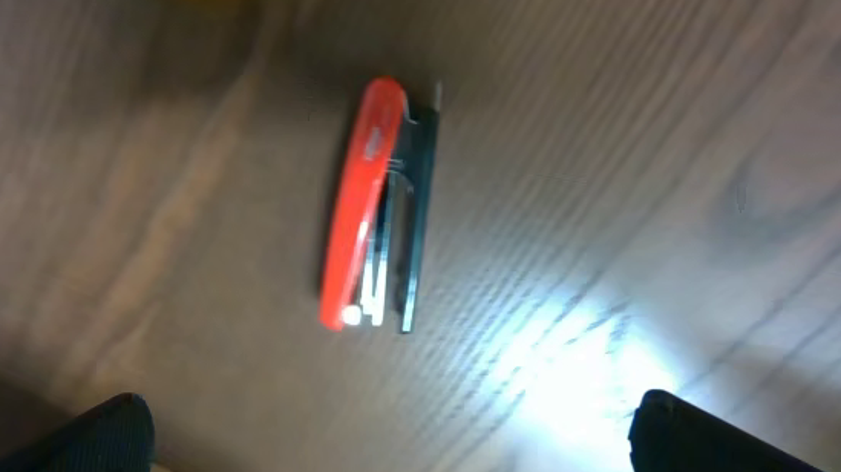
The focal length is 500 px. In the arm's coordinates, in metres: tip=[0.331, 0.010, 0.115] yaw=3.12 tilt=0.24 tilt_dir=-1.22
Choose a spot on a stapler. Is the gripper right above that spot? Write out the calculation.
Stapler: at (395, 127)
Going straight down, the gripper lands at: (412, 274)
Gap right in the picture ≈ -0.007 m
Gap up in the picture ≈ 0.061 m
Picture right, in the arm's axes = (cos(yaw), sin(yaw)) = (cos(3.12), sin(3.12)) = (-1.000, 0.022)
Picture up, in the arm's axes = (-sin(yaw), cos(yaw)) = (-0.022, -1.000)
Move = gap right * picture right + gap up * picture up = -0.007 * (-1.000, 0.022) + 0.061 * (-0.022, -1.000) = (0.006, -0.061) m
Goal = tip + move = (0.331, 0.010) + (0.006, -0.061) = (0.337, -0.051) m
Length of the move = sqrt(0.006^2 + (-0.061)^2) = 0.061 m
Lined up (within 0.02 m)? 0.061 >= 0.02, so no
